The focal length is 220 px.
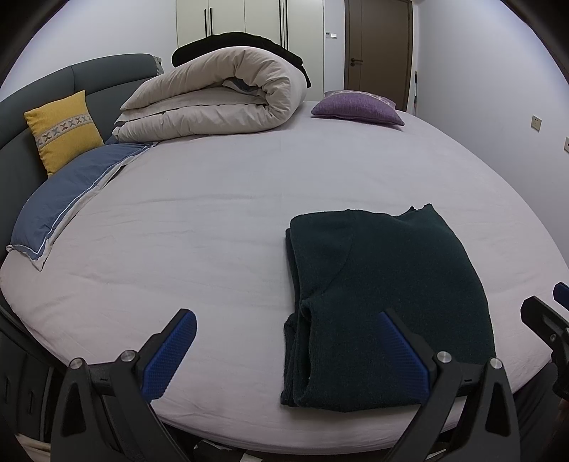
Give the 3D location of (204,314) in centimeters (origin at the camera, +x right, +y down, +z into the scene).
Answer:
(-8.8, 7.5, 22.4)

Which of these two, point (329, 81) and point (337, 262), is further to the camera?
point (329, 81)

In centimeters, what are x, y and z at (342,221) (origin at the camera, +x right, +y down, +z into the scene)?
(7.6, -3.2, 28.1)

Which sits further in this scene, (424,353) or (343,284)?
(343,284)

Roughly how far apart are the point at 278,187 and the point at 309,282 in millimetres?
246

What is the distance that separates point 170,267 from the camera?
0.898ft

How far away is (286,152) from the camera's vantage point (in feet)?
1.750

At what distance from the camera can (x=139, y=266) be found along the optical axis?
0.275 meters

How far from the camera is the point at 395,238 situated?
0.246 m

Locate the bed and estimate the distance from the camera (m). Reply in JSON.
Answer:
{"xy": [221, 220], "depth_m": 0.342}

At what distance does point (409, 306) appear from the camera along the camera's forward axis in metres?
0.185

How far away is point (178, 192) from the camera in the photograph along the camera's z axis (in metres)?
0.417

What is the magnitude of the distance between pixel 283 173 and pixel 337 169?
0.397 ft

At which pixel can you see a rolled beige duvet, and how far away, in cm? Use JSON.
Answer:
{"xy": [221, 100], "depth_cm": 68.4}

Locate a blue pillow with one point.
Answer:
(68, 199)

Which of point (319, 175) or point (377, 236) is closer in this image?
point (377, 236)

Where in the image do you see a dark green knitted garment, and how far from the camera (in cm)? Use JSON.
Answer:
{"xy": [384, 299], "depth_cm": 19.5}

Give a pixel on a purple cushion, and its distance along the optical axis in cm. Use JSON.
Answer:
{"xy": [357, 108], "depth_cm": 78.7}

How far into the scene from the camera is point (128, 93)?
3.311 ft

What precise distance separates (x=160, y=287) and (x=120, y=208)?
311mm

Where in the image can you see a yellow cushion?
(64, 130)

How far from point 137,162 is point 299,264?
75.1 cm

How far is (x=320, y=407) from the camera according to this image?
0.136 meters
